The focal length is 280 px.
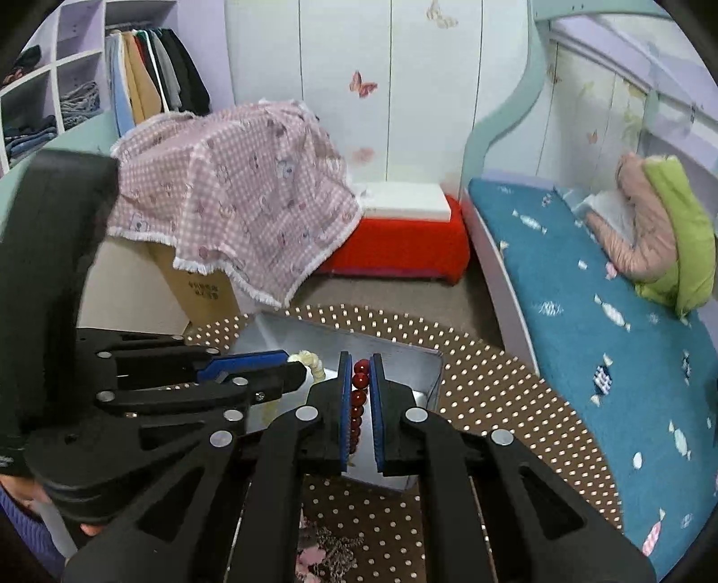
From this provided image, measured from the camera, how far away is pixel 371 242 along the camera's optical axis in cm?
115.8

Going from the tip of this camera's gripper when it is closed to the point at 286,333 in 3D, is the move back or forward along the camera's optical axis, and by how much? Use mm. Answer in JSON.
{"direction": "forward", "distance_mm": 79}

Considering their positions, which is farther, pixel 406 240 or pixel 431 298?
pixel 431 298

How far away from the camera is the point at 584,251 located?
2.676 feet

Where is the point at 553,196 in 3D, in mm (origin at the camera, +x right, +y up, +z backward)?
(1022, 501, -1131)

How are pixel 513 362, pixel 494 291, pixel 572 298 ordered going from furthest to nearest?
1. pixel 494 291
2. pixel 572 298
3. pixel 513 362

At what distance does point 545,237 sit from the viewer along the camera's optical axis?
0.877m

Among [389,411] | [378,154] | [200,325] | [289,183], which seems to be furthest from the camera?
[378,154]

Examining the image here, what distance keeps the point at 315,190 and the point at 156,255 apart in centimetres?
67.6

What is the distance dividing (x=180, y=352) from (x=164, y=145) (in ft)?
2.931

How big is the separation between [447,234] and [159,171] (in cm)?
107.0

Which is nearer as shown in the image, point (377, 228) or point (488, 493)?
point (488, 493)

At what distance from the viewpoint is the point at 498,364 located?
0.233 meters

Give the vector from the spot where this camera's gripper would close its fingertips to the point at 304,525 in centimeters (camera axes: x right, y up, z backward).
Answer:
(-3.9, -12.6, -1.0)

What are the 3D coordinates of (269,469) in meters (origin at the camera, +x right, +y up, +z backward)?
(-0.022, -0.043, -0.054)

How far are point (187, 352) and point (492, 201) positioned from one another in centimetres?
122.8

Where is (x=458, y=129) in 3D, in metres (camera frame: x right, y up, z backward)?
(0.467, 0.760, -1.078)

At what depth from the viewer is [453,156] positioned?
3.865ft

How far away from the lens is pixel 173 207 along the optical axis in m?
0.654

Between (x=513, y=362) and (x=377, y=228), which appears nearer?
(x=513, y=362)

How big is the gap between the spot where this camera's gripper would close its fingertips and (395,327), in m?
0.147

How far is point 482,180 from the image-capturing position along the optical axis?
1.197m

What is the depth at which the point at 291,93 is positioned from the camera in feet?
3.326

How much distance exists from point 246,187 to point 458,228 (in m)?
0.830

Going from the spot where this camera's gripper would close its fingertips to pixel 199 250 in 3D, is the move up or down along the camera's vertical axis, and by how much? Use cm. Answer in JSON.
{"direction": "up", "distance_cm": 14.2}

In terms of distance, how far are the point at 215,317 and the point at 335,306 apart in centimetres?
90.2

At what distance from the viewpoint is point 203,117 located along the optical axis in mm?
897
